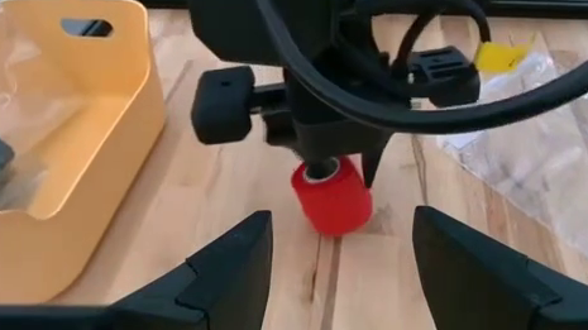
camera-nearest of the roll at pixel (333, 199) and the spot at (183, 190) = the roll at pixel (333, 199)
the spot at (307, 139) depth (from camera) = 8.4 inches
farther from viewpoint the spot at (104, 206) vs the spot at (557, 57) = the spot at (557, 57)
